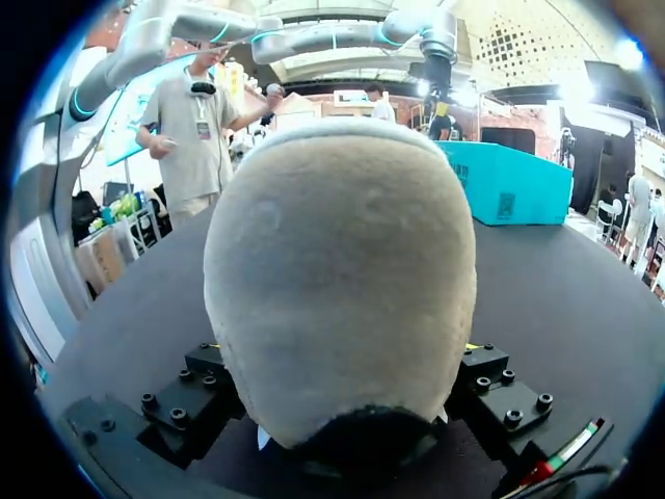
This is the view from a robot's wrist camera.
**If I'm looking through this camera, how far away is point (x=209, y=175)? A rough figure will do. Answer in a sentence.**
It's roughly 774 mm from the lens.

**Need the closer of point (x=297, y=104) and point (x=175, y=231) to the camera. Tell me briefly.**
Point (x=175, y=231), by the look of it.

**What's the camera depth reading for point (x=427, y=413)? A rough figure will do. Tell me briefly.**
46 mm or so.

